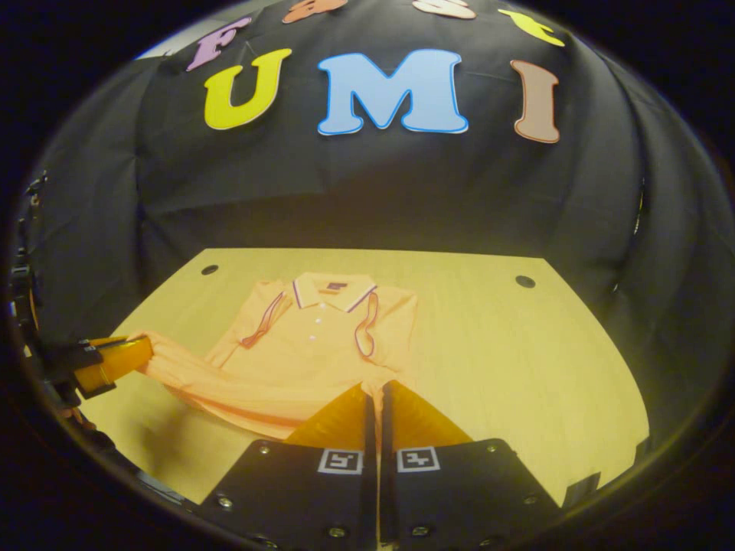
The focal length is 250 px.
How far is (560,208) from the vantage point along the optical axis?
504 millimetres

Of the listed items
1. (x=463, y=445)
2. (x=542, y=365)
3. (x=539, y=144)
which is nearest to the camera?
(x=463, y=445)

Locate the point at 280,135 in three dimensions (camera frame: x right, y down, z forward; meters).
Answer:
(-0.222, -0.403, 0.492)

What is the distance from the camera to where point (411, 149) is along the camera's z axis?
49.0cm

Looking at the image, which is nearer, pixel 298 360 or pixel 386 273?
pixel 298 360

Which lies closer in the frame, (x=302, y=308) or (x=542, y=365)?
(x=542, y=365)

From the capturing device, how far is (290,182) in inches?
22.39

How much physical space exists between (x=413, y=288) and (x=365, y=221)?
24.2cm

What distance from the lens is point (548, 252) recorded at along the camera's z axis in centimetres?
58.6

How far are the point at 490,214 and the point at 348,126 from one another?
432 mm

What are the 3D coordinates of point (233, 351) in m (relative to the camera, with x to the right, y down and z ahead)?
(-0.226, 0.142, 0.346)

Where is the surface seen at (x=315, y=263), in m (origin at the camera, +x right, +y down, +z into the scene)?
(-0.131, -0.034, 0.608)

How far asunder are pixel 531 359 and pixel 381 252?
0.469 metres

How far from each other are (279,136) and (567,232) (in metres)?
0.836

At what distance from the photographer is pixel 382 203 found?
0.583 metres

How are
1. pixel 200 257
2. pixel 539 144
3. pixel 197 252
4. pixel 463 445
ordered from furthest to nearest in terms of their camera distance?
pixel 197 252 → pixel 200 257 → pixel 539 144 → pixel 463 445

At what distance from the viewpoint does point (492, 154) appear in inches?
18.20

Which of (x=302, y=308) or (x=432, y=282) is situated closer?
(x=302, y=308)

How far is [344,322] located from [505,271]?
0.428m

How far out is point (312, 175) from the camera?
1.818ft

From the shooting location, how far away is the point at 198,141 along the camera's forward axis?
49.6 centimetres

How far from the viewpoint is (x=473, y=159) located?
0.481 metres

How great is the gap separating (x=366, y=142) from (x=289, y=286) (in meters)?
0.411
